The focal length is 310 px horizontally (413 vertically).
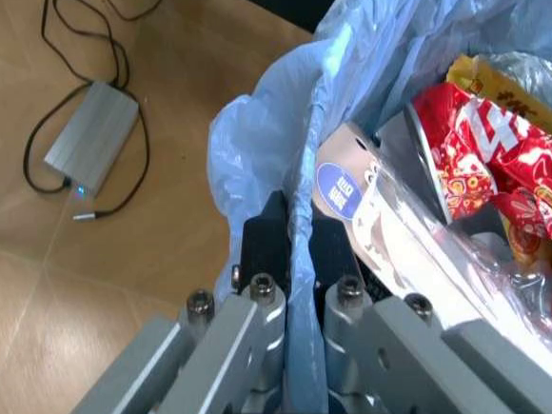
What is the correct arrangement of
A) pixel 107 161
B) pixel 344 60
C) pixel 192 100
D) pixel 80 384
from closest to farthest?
pixel 344 60
pixel 80 384
pixel 107 161
pixel 192 100

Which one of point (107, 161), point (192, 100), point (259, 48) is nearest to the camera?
point (107, 161)

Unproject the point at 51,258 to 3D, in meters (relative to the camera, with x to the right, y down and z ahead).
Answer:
(-0.559, 0.096, 0.752)

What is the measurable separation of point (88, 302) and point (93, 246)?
110mm

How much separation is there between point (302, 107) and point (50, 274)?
855 mm

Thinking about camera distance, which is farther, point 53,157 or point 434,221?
point 53,157

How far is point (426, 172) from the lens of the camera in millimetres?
146

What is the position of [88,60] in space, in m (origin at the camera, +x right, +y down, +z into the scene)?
(-0.586, -0.346, 0.953)

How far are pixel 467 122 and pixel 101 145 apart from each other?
3.002 ft

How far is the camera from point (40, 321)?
70.5 cm

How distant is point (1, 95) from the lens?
0.823 m

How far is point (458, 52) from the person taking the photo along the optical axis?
166 millimetres

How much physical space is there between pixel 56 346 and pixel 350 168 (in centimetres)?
82.6

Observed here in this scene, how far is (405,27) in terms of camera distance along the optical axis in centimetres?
14.9

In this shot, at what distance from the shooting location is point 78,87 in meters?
0.914

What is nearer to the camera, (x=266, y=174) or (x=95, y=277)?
(x=266, y=174)

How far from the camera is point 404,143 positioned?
152 mm

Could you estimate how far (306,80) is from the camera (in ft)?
0.361

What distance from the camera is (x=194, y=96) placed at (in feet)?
3.479

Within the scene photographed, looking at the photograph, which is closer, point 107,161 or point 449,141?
point 449,141

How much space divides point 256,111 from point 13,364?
838 millimetres

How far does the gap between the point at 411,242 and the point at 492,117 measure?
53mm

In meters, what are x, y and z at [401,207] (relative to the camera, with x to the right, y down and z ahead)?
(0.054, 0.000, 0.136)
